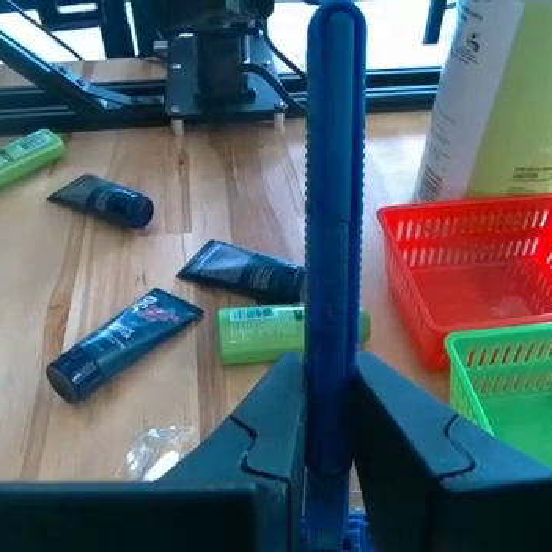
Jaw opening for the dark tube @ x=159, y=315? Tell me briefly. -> The dark tube @ x=159, y=315 is approximately 3.0 cm in width.
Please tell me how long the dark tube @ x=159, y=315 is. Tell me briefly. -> The longest visible dimension of the dark tube @ x=159, y=315 is 10.0 cm.
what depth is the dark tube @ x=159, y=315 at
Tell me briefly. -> The dark tube @ x=159, y=315 appears at a camera distance of 33.9 cm.
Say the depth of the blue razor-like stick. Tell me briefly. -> The blue razor-like stick appears at a camera distance of 8.2 cm.
